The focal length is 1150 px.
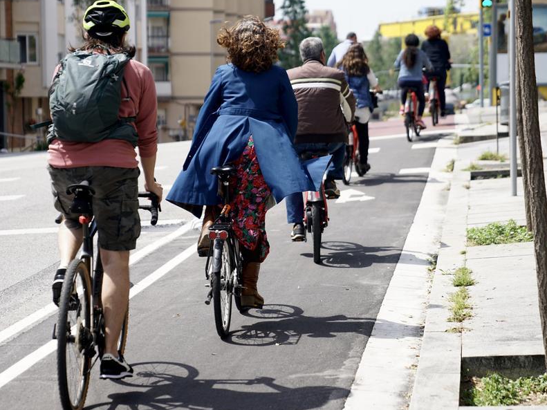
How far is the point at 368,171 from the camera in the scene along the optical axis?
1684 centimetres

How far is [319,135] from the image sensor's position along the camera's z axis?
10.5 meters

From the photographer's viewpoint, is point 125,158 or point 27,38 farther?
point 27,38

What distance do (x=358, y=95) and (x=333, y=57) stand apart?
0.75 metres

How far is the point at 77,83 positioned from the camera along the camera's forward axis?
530 cm

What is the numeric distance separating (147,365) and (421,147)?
1485 cm

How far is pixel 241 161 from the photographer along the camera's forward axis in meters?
7.11

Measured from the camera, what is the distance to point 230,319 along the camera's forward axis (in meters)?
7.10

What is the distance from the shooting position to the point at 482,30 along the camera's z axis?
137 ft

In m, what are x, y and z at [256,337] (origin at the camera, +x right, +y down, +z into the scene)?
(-0.10, 0.79, 6.91)

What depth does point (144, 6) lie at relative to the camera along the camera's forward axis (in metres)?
75.8

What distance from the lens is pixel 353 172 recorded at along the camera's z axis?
16.8 meters

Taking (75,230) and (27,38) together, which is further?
(27,38)

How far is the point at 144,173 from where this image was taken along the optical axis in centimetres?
581

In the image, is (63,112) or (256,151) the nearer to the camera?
(63,112)

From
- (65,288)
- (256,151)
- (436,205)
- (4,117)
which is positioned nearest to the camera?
(65,288)

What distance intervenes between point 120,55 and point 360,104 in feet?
32.7

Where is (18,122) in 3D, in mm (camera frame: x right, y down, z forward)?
(-12666, -4083, 57056)

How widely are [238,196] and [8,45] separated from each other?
48757 mm

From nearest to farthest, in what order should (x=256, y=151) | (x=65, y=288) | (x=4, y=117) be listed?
(x=65, y=288) → (x=256, y=151) → (x=4, y=117)

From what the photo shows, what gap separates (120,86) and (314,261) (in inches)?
175

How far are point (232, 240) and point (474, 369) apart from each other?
1971 mm

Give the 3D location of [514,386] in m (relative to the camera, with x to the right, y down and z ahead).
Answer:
(1.13, 0.85, 5.44)
